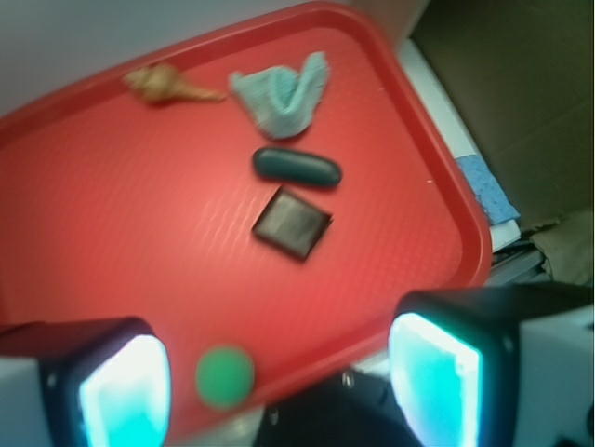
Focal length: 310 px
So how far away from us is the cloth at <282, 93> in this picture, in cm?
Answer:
22.9 centimeters.
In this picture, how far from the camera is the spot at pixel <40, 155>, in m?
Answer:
0.256 meters.
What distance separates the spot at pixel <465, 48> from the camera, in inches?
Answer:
9.9 inches.
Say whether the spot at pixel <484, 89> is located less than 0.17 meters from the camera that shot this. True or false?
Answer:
False.
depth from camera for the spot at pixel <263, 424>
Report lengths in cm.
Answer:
21.0 centimeters.
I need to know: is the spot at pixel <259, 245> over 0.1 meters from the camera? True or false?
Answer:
True.
